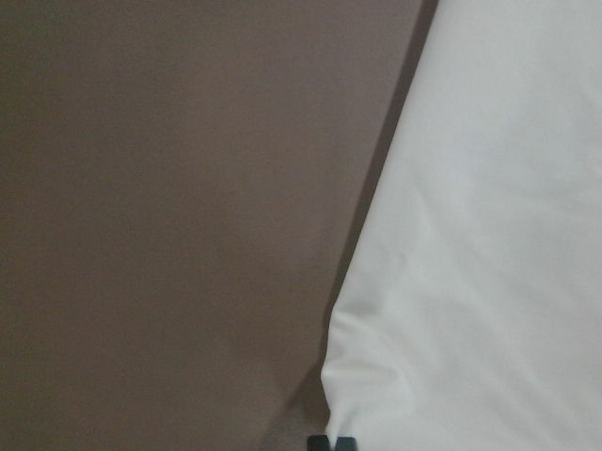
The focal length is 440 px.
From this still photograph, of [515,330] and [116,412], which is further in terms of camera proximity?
[515,330]

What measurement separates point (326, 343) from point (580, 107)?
0.505 feet

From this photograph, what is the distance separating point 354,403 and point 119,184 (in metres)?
0.125

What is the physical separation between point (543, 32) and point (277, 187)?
0.138 m

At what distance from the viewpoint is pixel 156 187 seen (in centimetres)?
17.4

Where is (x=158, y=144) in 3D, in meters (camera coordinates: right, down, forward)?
(-0.057, -0.033, 0.175)

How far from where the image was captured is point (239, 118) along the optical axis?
0.586ft

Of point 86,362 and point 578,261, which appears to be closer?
point 86,362

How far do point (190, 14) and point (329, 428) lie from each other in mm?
172

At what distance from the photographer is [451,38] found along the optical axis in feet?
0.622

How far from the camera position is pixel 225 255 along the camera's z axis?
0.176 meters

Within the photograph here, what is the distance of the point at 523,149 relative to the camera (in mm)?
192

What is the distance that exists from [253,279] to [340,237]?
0.040 m

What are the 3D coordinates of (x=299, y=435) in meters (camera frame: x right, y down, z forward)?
(-0.001, 0.084, 0.177)

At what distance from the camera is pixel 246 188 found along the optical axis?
0.584 feet

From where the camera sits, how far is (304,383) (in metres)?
0.177

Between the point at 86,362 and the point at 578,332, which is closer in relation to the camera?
the point at 86,362

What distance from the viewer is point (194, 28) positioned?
17.8 cm

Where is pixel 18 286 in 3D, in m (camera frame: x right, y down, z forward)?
(-0.108, 0.022, 0.166)

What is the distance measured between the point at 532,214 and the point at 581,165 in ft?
0.105

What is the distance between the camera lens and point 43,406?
0.544 feet
